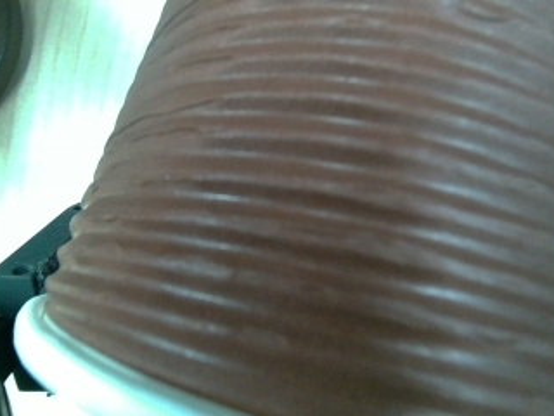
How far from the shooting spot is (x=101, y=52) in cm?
15.3

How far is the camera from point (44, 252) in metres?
0.073

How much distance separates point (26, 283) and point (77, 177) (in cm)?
9.1

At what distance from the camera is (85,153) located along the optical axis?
14.8 cm

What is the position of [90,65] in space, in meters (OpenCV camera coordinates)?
(-0.078, -0.060, 0.152)

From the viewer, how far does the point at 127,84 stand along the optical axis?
0.505ft

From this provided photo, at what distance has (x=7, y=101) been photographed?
14.4cm

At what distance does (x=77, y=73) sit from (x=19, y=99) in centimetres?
2.5

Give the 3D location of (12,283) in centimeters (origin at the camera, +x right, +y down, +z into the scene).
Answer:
(-4.9, 1.4, 6.6)

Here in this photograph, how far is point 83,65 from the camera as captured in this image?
5.96 inches

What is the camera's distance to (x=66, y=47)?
0.494ft

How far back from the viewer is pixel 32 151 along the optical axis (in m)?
0.144

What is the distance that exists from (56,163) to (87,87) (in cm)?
3.4

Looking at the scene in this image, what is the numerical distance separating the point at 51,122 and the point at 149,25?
59mm

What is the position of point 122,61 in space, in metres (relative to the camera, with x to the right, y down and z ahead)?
(-0.066, -0.062, 0.154)

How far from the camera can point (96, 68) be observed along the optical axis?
0.499 feet
